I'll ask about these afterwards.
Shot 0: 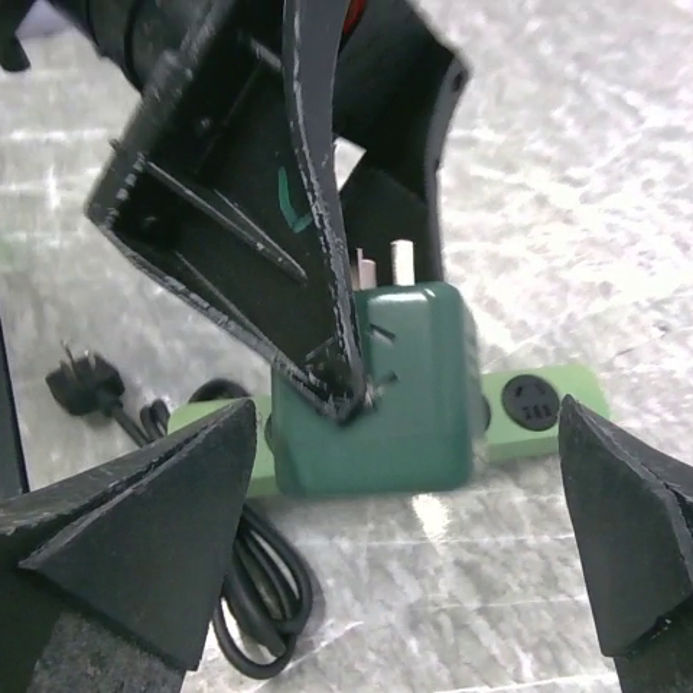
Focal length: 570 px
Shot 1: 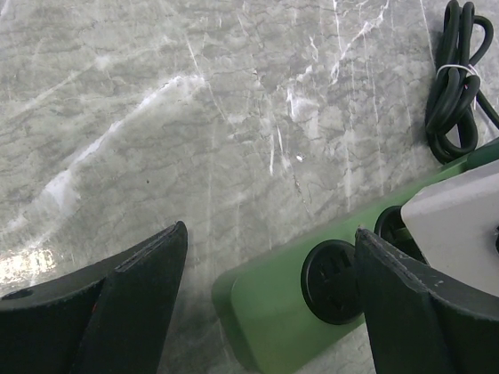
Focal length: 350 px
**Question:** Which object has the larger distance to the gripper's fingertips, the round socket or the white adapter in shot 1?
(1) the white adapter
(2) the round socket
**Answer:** 1

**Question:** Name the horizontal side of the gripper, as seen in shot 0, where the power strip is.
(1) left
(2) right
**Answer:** 2

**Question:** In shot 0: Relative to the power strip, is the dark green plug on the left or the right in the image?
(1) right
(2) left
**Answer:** 2

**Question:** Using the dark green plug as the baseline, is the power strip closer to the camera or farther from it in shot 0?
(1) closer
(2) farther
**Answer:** 2

